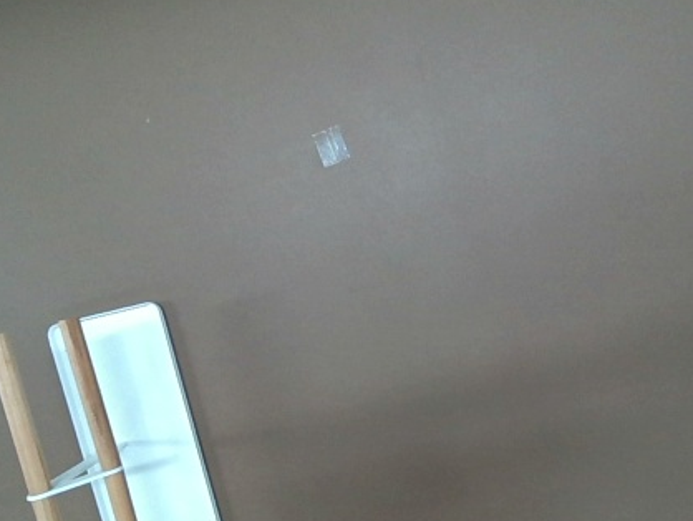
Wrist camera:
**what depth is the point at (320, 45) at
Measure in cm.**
In camera coordinates, the point at (320, 45) has a depth of 56.3 cm.

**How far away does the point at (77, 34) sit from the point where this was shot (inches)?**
From the viewpoint of this photo, the point at (77, 34) is 23.2 in away.

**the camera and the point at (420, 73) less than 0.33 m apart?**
Nope.

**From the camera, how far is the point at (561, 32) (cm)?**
The distance from the camera to the point at (561, 32) is 53.9 cm.

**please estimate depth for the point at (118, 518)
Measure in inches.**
From the viewpoint of this photo, the point at (118, 518) is 19.1 in away.

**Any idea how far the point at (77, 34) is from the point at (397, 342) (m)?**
The vector from the point at (77, 34) to the point at (397, 342) has a length of 0.384 m.

